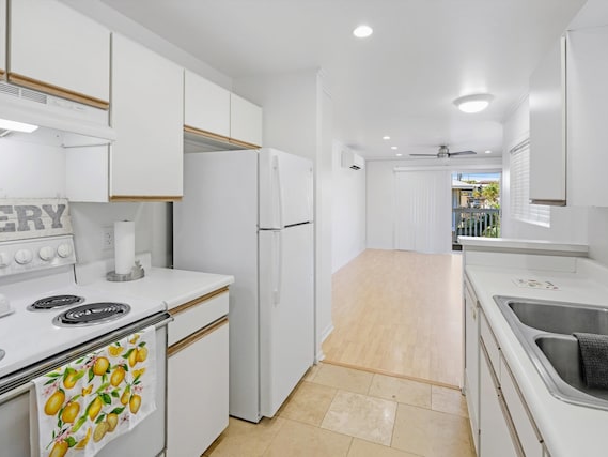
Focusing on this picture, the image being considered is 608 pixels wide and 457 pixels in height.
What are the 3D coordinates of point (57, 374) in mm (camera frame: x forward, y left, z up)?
(1051, 762, -449)

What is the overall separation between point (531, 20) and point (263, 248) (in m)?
2.19

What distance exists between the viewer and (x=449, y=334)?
3349mm

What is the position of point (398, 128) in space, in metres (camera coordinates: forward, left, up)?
(5.12, -1.47, 1.55)

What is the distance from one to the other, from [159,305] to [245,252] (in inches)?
26.4

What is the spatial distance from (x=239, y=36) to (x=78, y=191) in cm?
141

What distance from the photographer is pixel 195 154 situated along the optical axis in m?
2.16

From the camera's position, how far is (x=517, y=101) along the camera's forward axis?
3602 millimetres

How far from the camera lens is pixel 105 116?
61.8 inches

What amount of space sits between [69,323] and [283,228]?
117 cm

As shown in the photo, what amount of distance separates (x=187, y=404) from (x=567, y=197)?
2027 mm

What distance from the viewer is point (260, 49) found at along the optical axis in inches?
95.6

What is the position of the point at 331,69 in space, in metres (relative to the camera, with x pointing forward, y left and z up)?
(2.76, -0.23, 1.33)

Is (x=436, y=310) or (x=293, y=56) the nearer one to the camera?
(x=293, y=56)

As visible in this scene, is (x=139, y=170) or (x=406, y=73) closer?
(x=139, y=170)

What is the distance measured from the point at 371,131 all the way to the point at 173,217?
12.8ft

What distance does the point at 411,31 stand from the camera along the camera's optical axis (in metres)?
2.16

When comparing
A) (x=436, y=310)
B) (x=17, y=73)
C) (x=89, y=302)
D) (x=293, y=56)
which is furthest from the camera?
(x=436, y=310)

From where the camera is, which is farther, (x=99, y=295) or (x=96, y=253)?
(x=96, y=253)

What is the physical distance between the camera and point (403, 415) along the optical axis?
210cm

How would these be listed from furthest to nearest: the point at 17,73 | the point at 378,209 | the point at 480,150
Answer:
the point at 378,209
the point at 480,150
the point at 17,73

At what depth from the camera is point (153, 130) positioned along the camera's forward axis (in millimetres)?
1787

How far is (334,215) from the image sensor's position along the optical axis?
6.18 metres
